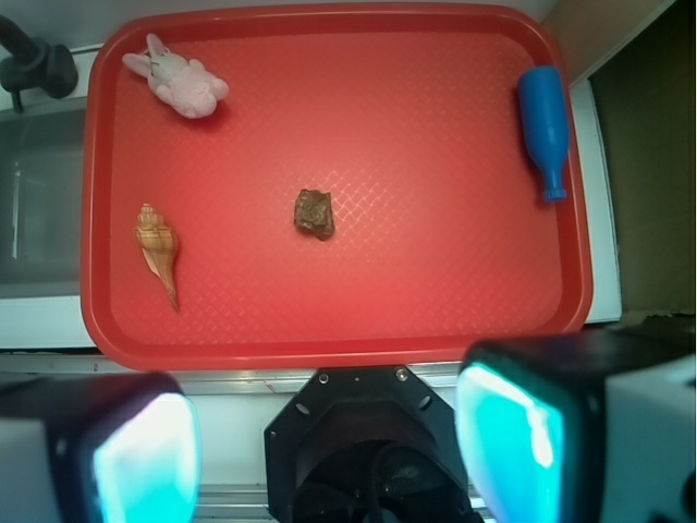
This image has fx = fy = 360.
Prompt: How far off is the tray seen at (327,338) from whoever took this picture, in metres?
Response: 0.291 m

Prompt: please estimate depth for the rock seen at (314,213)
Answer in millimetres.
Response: 272 mm

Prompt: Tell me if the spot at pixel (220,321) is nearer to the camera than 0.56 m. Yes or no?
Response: yes

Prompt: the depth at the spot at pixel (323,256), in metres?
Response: 0.296 m

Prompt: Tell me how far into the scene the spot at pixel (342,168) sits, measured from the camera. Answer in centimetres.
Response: 30.3 cm

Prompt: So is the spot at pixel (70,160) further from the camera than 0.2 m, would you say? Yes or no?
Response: yes

